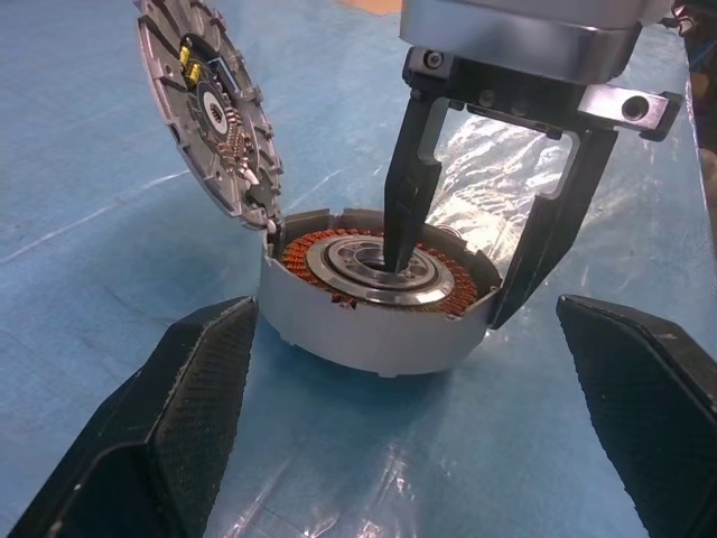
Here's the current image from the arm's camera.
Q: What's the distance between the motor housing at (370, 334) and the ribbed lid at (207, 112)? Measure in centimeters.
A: Estimated: 9.2 centimeters.
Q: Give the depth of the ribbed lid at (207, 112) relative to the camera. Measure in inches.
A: That's 5.8 inches.
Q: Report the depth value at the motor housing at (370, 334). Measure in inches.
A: That's 5.6 inches.
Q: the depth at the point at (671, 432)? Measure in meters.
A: The depth is 0.067 meters.
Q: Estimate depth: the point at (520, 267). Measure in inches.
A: Looks like 5.8 inches.
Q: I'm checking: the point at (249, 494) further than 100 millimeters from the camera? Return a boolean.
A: true
